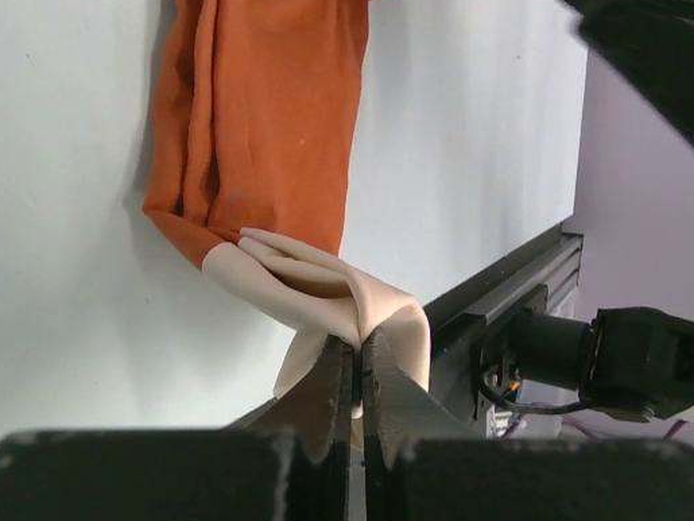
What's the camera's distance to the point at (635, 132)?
0.654 m

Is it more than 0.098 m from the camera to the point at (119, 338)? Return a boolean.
true

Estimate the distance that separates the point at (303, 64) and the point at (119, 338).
0.111 m

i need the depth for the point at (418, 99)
0.287 m

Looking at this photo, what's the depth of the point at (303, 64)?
0.190 m

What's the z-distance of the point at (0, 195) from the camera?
0.125 m

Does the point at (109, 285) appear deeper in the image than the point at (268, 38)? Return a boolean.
false

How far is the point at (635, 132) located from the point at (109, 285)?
0.683 m

